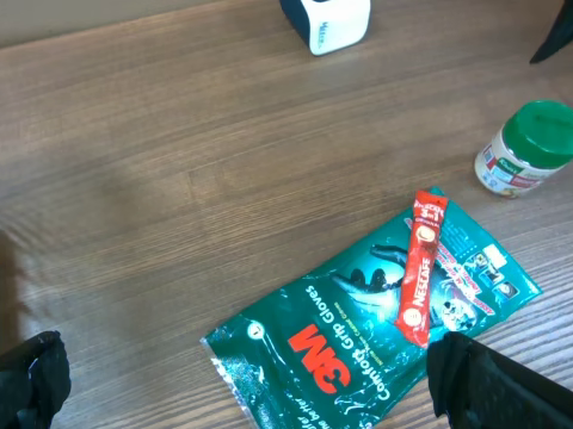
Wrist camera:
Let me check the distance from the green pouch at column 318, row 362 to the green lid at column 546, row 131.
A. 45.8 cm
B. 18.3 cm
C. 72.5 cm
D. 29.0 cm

D

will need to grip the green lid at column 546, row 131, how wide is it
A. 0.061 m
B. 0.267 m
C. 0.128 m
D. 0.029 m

A

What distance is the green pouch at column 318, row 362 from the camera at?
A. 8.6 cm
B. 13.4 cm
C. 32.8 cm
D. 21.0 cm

C

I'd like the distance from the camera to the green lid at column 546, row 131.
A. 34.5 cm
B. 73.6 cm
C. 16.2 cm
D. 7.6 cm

A

